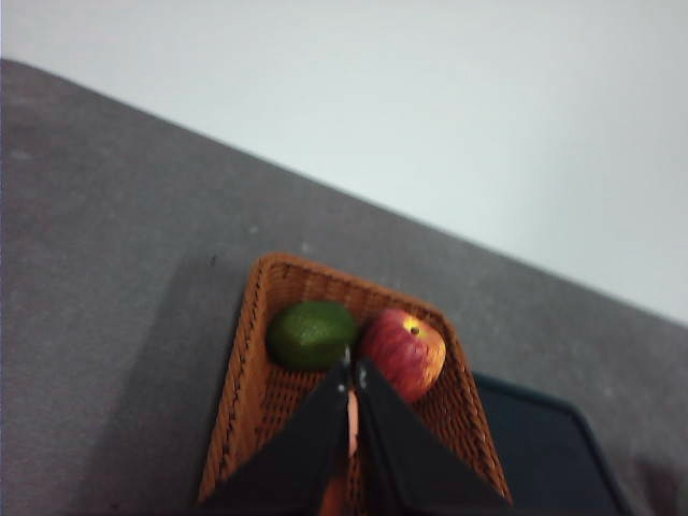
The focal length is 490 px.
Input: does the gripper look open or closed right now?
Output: the gripper's dark fingers look closed, or very nearly so.
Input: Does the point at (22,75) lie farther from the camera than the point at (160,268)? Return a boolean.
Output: true
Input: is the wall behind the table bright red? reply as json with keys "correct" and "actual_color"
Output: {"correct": false, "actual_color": "pale grey-white"}
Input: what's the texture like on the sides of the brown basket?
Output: woven, wicker-like
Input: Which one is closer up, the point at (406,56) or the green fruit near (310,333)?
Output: the green fruit near (310,333)
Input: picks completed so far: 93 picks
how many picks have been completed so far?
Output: 93 picks
